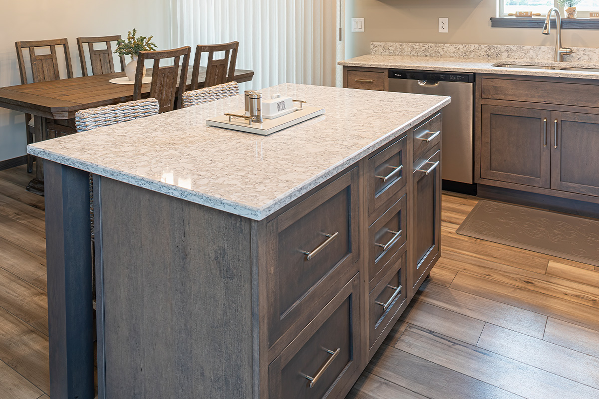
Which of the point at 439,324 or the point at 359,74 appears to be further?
the point at 359,74

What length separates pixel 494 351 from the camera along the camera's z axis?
210cm

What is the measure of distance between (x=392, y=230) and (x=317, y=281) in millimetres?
603

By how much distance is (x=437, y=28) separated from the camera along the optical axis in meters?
4.18

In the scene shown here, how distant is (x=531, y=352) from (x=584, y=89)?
1.83 meters

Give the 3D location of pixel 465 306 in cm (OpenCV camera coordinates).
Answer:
(76, 49, 243)

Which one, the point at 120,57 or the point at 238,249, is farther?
the point at 120,57

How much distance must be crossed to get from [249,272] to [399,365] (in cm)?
105

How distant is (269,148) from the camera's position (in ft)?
5.38

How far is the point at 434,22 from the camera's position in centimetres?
419

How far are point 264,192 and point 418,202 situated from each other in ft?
3.83

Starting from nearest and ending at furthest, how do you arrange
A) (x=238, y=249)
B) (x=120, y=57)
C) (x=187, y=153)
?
(x=238, y=249) → (x=187, y=153) → (x=120, y=57)

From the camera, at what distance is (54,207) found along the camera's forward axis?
164 cm

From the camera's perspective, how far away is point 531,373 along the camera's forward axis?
77.3 inches

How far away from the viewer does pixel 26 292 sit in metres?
2.56

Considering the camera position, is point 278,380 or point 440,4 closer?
point 278,380

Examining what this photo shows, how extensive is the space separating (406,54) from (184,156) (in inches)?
127

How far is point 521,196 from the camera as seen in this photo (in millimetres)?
3650

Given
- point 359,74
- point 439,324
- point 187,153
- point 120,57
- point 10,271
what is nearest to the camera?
point 187,153

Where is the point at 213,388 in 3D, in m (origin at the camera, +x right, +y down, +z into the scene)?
(-0.22, 0.49, 1.38)

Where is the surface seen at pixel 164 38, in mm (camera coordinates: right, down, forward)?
(-1448, -1732, 5672)

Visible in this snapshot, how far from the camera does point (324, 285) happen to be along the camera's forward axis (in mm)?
1533

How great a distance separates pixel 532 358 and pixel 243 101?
5.34ft
